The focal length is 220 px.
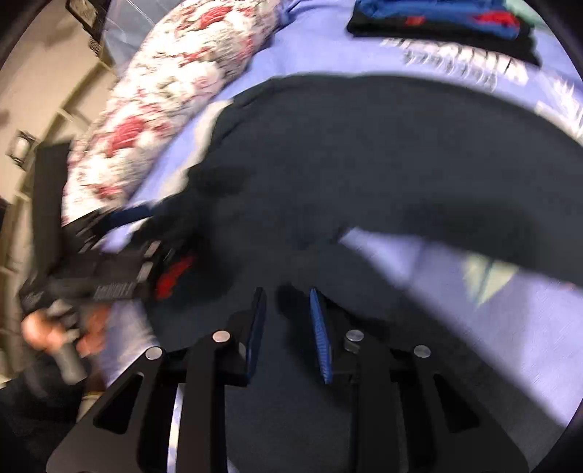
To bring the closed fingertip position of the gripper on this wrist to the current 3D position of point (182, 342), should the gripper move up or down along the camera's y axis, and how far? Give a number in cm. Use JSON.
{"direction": "down", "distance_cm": 4.6}

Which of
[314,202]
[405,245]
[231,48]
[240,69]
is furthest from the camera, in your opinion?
[240,69]

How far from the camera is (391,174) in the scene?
123mm

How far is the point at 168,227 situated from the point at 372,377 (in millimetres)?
183

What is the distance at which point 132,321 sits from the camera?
0.181 m

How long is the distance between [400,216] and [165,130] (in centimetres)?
38.8

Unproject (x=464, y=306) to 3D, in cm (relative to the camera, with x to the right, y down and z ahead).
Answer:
(8.8, 3.4, 8.2)

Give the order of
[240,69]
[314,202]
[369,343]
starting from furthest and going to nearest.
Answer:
[240,69] → [314,202] → [369,343]

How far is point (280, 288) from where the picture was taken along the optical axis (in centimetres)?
13.3

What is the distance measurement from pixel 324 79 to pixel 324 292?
201 mm

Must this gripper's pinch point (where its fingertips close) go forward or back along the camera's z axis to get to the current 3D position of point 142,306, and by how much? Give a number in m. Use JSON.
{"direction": "forward", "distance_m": 0.056}

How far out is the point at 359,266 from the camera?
11.7cm

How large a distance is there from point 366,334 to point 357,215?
0.236 feet

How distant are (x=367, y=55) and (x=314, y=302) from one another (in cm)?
23.7

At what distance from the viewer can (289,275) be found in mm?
134

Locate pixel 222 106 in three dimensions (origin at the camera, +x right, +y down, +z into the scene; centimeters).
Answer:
(-9.6, -19.2, 27.8)

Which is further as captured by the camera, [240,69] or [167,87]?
[240,69]

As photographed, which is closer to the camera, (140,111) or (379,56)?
(379,56)

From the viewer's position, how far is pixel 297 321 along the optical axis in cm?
12.0

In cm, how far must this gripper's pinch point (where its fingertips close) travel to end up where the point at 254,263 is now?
3.6

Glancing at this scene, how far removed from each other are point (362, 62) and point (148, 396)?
28.1cm

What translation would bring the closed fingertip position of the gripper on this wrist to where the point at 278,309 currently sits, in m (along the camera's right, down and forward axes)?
(-0.007, 0.006, -0.001)

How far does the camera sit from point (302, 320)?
11.9cm

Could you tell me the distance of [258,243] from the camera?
153mm

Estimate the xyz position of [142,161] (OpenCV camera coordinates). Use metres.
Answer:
(-0.256, -0.134, 0.317)

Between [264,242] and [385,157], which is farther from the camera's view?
[264,242]

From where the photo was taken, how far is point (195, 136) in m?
0.283
